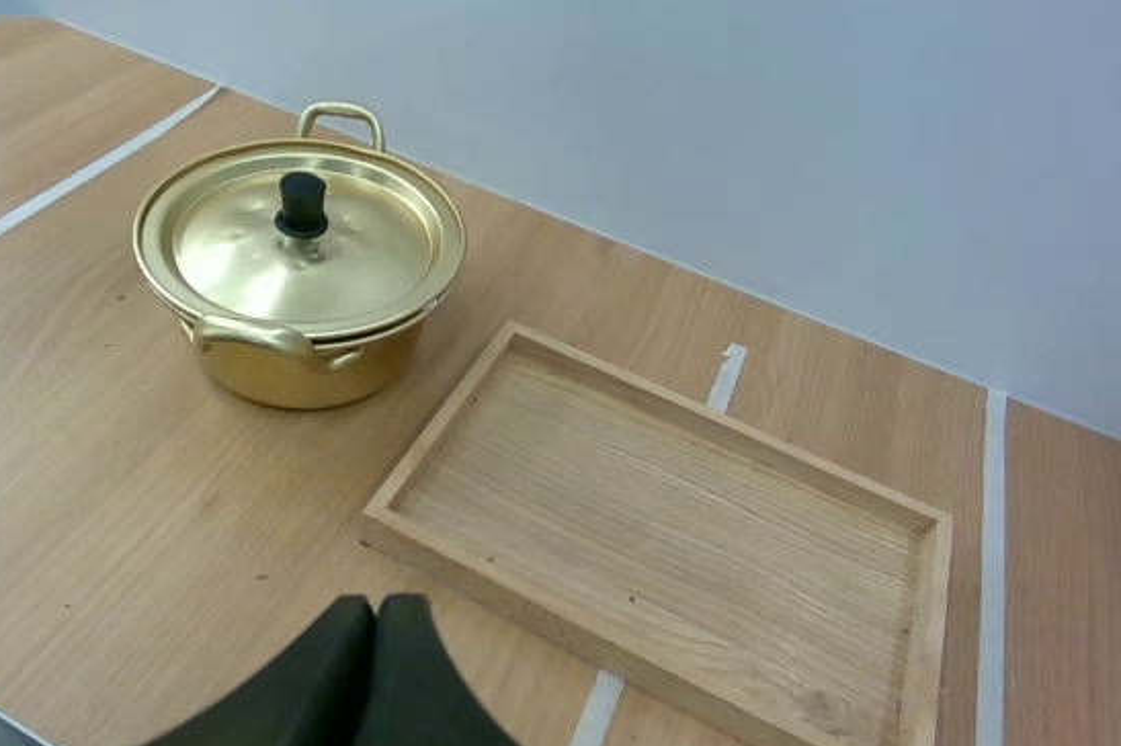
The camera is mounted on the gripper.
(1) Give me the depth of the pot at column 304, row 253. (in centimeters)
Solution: Approx. 40.0 centimeters
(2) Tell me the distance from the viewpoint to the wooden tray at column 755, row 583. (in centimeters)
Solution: Approx. 38.6 centimeters
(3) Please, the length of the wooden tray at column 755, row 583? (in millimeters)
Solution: Approx. 261 millimeters
